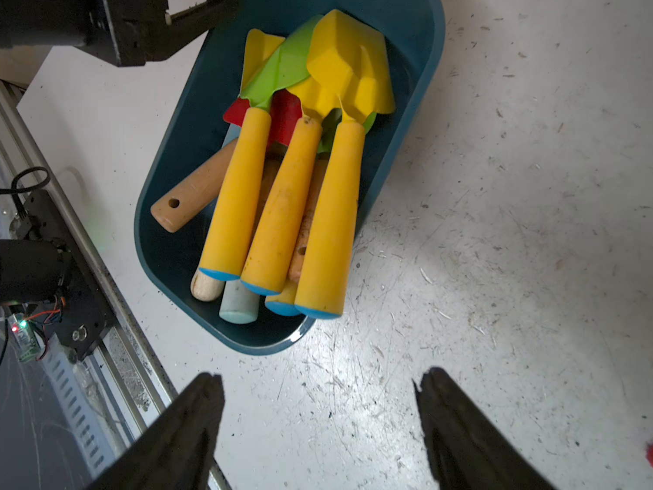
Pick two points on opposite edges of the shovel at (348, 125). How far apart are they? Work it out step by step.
True size ≈ 18.1 cm
Edges: (339, 315), (354, 19)
Apparent size = √((354 − 339)² + (315 − 19)²) = 296 px
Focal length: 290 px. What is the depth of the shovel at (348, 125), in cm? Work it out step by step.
Distance = focal length × true size ÷ apparent size = 290 × 18.1 ÷ 296 = 17.7 cm
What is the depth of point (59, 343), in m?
0.33
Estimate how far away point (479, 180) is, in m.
0.20
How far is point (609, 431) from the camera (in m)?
0.17
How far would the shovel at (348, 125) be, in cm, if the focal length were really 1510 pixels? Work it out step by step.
Distance = focal length × true size ÷ apparent size = 1510 × 18.1 ÷ 296 = 92.3 cm
